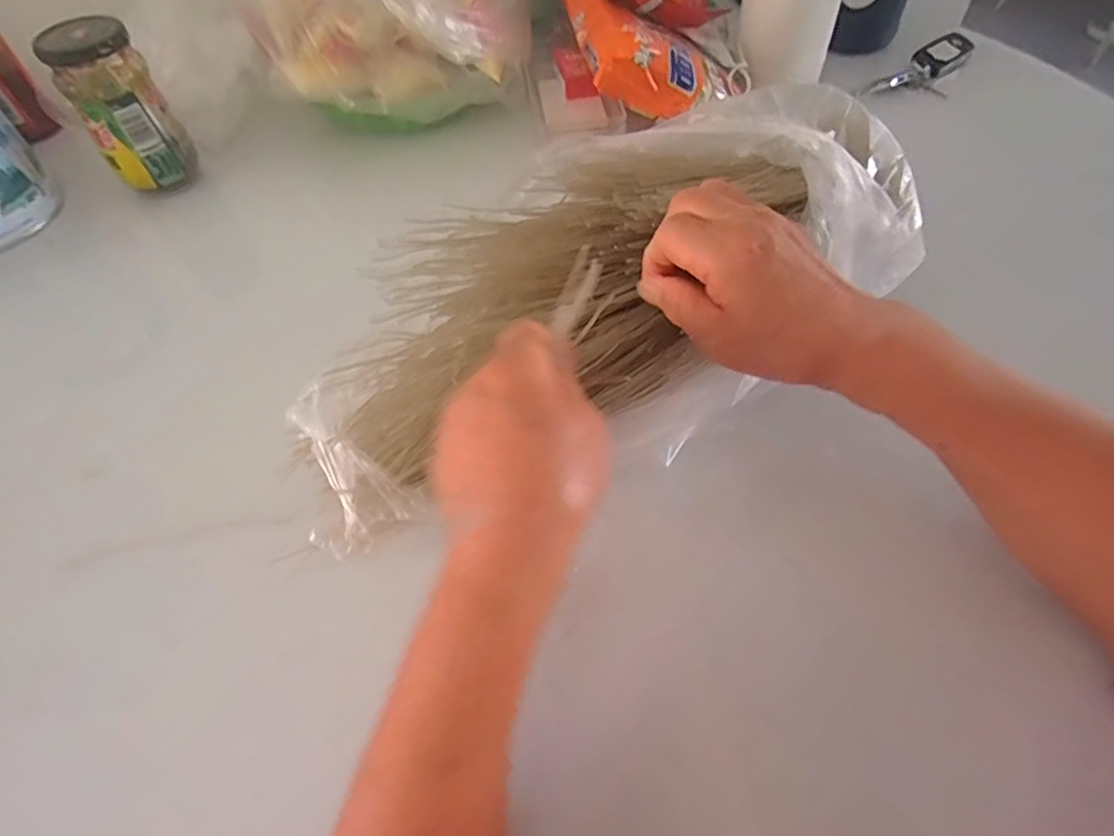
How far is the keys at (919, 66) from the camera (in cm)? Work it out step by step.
Opposite edges: (860, 97), (957, 32)
True size ≈ 11.5 cm
Apparent size = √((957 − 860)² + (97 − 32)²) = 117 px
Focal length ≈ 610 px
Distance from the camera = focal length × true size / apparent size = 610 × 11.5 / 117 = 60.0 cm
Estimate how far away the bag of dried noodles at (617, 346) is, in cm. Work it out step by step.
Opposite edges: (287, 411), (923, 224)
True size ≈ 38.3 cm
Apparent size = √((923 − 287)² + (411 − 224)²) = 663 px
Distance from the camera = focal length × true size / apparent size = 610 × 38.3 / 663 = 35.2 cm
